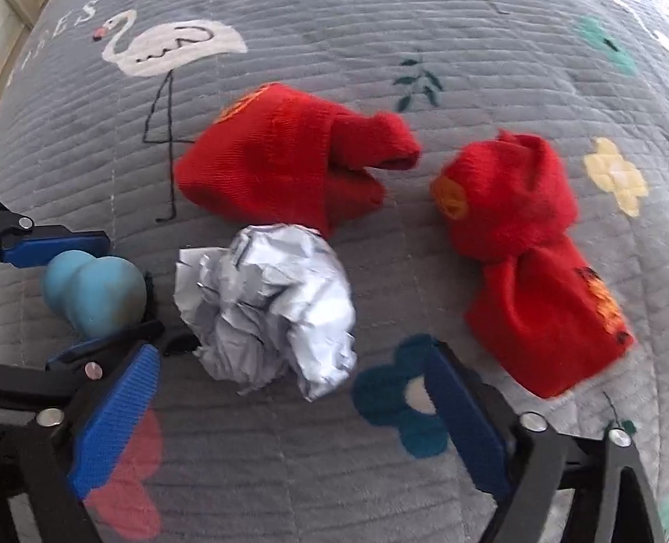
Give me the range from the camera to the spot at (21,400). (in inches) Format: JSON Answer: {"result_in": 2.9}
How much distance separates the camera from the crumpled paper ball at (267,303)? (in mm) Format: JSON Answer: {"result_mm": 102}
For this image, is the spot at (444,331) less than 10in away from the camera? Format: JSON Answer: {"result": true}
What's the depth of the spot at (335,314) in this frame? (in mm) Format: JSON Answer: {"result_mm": 104}
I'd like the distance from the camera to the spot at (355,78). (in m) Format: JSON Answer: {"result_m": 0.179}
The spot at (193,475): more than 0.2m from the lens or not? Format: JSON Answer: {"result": false}
